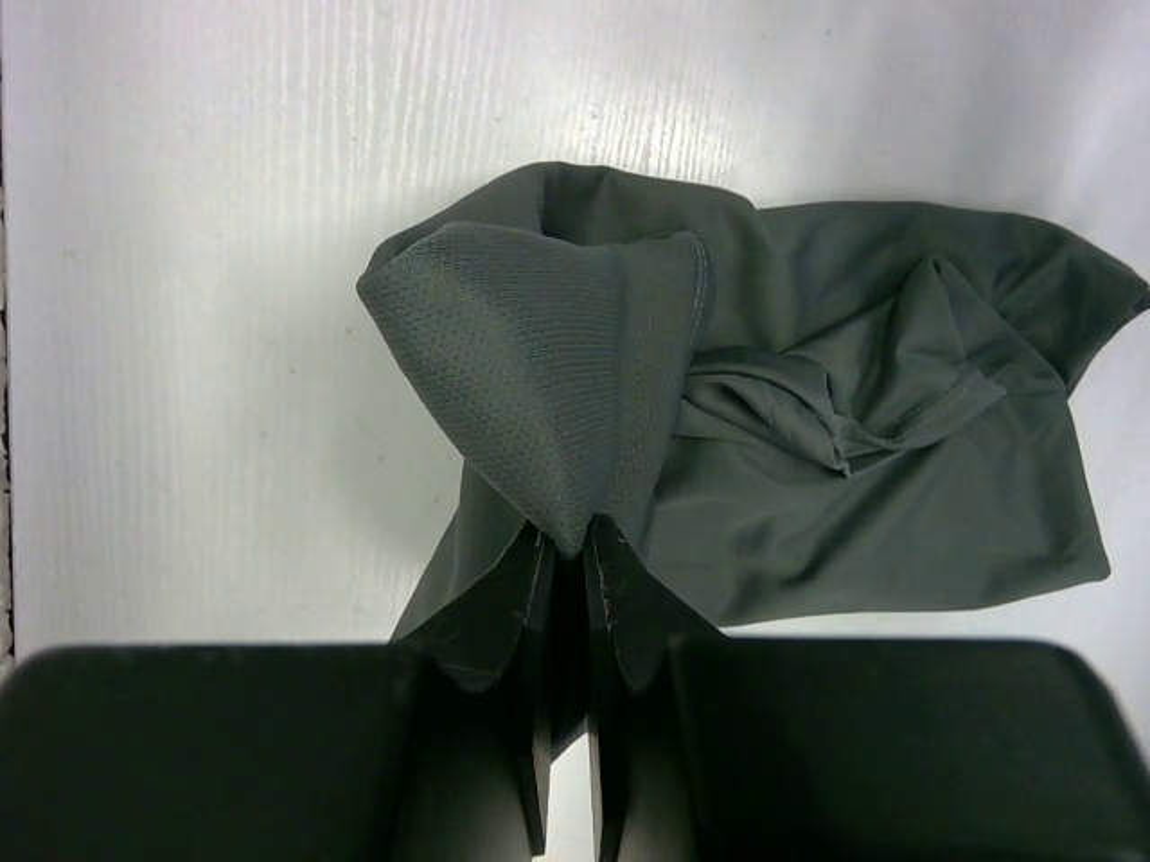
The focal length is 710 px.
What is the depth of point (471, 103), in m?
0.24
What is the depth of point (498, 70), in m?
0.24
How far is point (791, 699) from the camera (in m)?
0.03
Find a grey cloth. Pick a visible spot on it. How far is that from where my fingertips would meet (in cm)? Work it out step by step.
Where the fingertips would meet: at (568, 527), depth ≈ 14.9 cm
Grey cloth: at (809, 399), depth ≈ 27.1 cm
Ahead = object depth - fingertip depth = 27.1 - 14.9 = 12.2 cm
Right of the fingertips ≈ 9.2 cm
Down from the fingertips ≈ -3.2 cm
Straight-line distance = √(ahead² + right² + down²) = √(12.2² + 9.2² + (-3.2)²) = 15.6 cm
